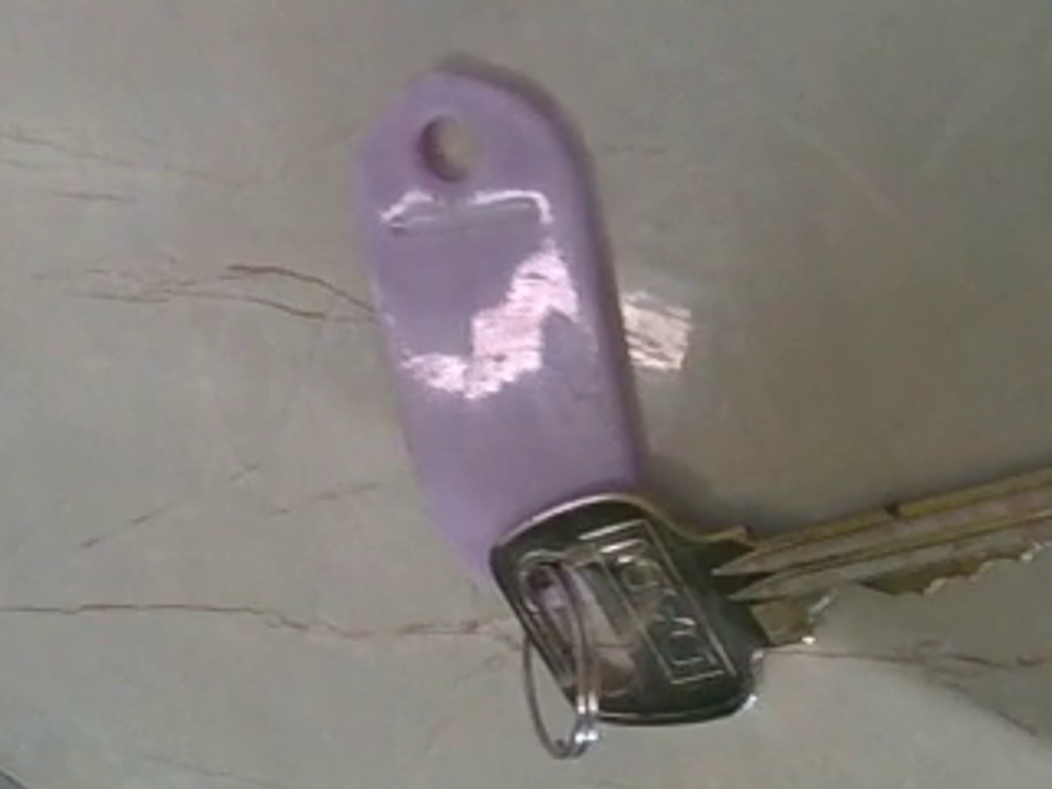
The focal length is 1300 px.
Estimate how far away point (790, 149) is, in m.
0.09
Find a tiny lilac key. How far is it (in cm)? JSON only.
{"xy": [481, 235], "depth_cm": 10.9}
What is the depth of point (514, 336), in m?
0.11
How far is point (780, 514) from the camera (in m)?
0.10
